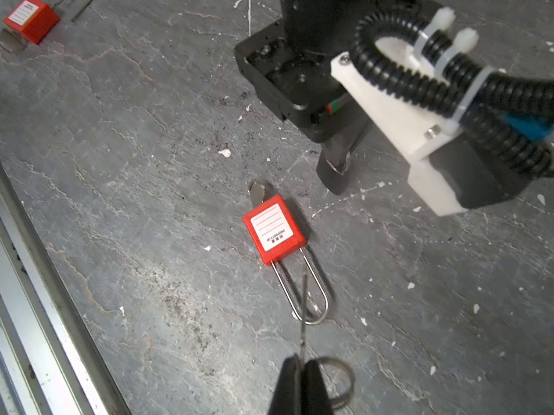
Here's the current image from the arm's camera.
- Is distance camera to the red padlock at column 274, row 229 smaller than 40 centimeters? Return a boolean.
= true
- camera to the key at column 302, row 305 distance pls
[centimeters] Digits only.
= 24.8
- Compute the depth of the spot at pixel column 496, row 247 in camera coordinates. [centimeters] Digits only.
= 23.1
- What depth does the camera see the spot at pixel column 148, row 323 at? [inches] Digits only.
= 10.7
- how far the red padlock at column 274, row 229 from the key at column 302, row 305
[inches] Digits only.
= 2.5
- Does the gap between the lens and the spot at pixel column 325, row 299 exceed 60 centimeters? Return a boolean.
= false
